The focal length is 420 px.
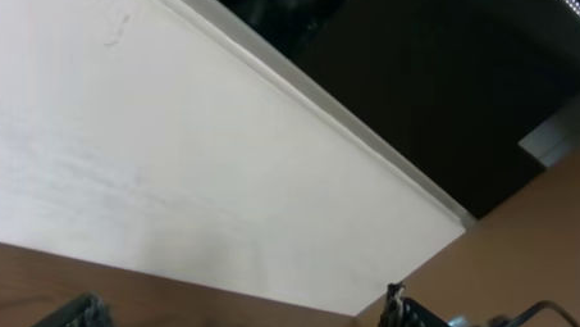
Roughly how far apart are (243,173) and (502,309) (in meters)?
0.637

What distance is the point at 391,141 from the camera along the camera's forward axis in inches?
29.33

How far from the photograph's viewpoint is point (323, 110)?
556 mm

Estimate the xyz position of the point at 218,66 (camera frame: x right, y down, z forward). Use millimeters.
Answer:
(-76, -102, 433)

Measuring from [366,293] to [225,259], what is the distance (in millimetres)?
460

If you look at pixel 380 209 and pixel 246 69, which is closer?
pixel 246 69

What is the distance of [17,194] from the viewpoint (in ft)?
1.421

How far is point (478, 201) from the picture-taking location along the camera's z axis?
0.977 metres

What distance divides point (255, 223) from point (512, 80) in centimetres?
51.5

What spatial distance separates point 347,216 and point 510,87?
1.202 ft

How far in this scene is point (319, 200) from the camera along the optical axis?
2.223 ft

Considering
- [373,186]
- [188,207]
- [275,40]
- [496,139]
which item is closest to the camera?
[275,40]

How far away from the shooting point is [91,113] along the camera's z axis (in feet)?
1.335

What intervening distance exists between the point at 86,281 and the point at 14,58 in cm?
31.2

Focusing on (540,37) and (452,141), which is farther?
(452,141)

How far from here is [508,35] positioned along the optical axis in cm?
69.8

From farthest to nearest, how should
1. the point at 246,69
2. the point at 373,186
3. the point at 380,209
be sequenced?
1. the point at 380,209
2. the point at 373,186
3. the point at 246,69

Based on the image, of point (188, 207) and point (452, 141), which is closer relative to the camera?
point (188, 207)

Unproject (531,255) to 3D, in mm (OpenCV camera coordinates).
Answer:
(485, 187, 878)

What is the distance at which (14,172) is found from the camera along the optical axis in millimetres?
415

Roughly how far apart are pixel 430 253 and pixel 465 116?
1.197ft

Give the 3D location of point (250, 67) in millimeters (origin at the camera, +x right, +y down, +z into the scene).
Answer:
(-44, -105, 456)

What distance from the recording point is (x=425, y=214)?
0.856 meters
